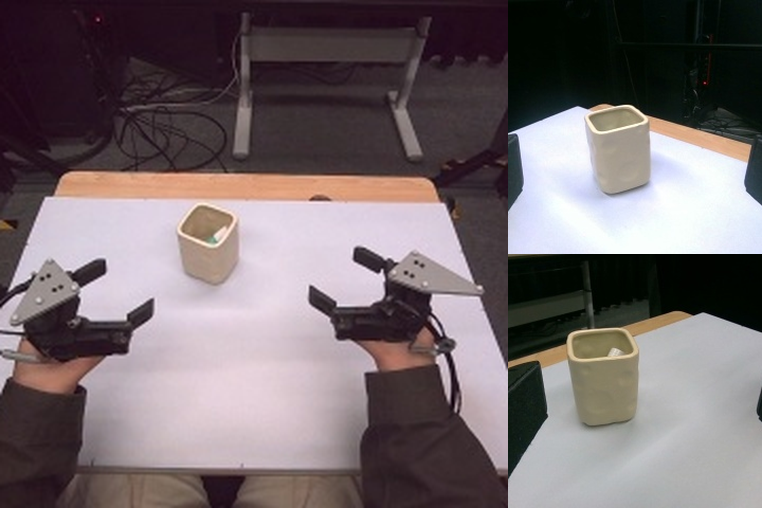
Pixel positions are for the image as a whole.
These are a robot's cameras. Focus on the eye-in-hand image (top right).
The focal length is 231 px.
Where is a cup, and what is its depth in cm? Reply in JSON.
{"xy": [618, 148], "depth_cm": 30.6}
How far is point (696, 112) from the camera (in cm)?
201.0
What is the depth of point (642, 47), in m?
1.353
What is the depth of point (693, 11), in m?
1.892
